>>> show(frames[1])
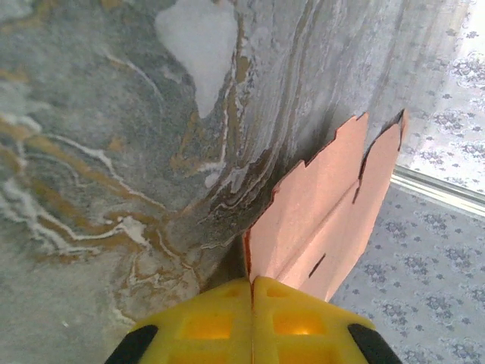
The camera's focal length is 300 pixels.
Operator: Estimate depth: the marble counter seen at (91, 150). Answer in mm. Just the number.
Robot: 45
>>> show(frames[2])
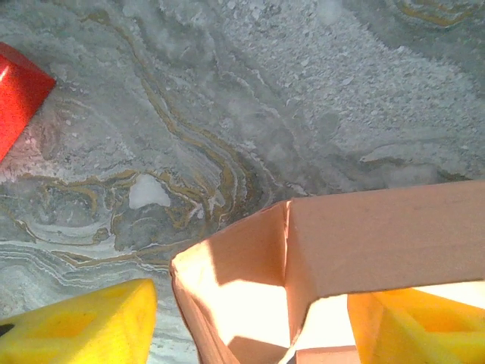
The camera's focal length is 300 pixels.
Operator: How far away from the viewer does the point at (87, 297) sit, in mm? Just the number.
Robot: 77
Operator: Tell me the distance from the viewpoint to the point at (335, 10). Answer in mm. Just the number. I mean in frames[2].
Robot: 144
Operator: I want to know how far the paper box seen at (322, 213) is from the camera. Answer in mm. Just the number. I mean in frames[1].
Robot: 142
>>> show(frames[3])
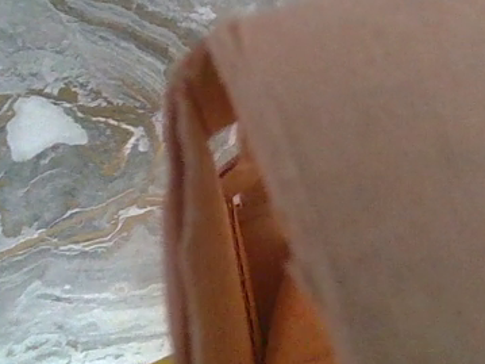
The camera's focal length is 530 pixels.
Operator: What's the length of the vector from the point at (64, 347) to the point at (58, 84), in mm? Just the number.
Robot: 86
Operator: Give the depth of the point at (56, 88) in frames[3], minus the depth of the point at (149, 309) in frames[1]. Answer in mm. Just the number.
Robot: 77
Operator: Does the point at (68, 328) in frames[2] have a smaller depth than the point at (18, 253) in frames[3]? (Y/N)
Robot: Y.
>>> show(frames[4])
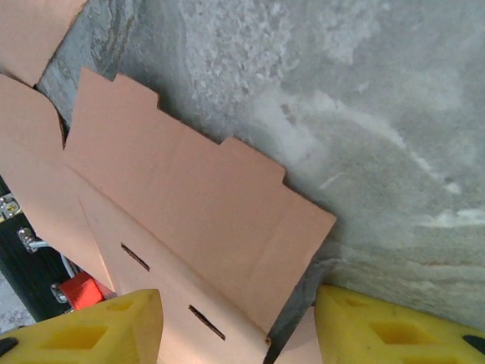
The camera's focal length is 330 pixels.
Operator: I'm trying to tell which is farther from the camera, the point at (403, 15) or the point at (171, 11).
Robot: point at (171, 11)
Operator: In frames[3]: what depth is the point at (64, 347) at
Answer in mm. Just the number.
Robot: 177
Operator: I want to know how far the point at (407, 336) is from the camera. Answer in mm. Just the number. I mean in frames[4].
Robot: 72
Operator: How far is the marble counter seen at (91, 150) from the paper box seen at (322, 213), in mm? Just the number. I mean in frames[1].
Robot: 116
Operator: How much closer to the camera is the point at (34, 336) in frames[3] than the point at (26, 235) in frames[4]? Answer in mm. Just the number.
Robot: 194
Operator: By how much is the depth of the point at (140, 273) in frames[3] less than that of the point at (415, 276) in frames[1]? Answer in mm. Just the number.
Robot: 451
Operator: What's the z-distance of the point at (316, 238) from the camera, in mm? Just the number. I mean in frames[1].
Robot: 145
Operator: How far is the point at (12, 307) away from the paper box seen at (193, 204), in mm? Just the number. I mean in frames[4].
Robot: 896
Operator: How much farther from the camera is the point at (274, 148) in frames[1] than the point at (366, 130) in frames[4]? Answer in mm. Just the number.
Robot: 31
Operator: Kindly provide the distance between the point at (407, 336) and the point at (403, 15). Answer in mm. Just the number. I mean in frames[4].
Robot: 64
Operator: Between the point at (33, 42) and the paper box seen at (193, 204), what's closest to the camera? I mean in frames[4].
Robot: paper box seen at (193, 204)
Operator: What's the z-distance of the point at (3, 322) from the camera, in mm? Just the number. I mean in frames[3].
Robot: 168
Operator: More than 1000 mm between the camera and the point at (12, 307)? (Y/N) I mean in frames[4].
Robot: N.
